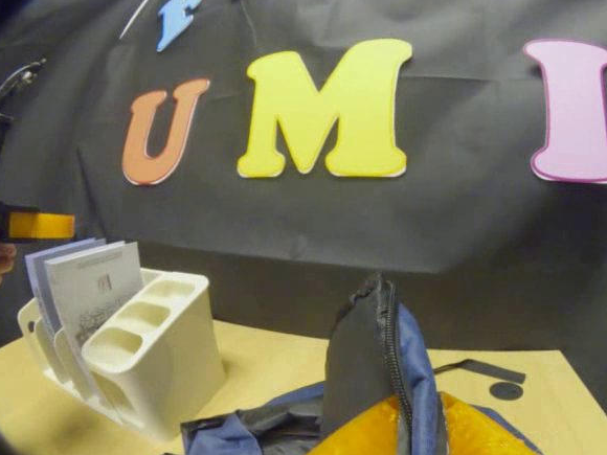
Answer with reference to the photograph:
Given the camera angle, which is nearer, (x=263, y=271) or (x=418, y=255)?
(x=418, y=255)

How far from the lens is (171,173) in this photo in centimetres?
77.2

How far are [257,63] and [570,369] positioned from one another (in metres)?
0.933

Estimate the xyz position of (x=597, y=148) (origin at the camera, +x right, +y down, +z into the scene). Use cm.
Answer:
(43.6, -16.6, 38.1)

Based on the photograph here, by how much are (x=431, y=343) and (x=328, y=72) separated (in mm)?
617

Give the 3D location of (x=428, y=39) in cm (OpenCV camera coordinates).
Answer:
(18.7, -40.0, 51.6)

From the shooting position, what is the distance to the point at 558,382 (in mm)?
393

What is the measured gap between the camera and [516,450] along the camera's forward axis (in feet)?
0.214

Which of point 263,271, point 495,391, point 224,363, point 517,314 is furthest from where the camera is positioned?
point 263,271

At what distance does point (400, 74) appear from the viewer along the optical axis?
54.1cm

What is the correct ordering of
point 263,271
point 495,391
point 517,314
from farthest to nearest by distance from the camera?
point 263,271 > point 517,314 > point 495,391

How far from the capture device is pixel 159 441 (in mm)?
318

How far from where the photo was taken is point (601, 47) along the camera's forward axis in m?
0.351

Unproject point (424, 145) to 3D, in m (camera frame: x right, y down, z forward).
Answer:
(0.189, -0.158, 0.529)

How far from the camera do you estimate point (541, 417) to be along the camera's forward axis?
320 millimetres

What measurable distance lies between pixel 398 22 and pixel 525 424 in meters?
0.804

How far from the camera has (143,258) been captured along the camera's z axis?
81.6cm

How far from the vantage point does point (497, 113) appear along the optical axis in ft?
1.526

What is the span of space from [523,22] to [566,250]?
0.489m

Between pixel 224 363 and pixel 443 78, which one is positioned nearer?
pixel 443 78

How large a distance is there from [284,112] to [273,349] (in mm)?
520

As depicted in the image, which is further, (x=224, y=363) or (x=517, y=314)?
(x=224, y=363)

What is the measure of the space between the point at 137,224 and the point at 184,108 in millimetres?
328
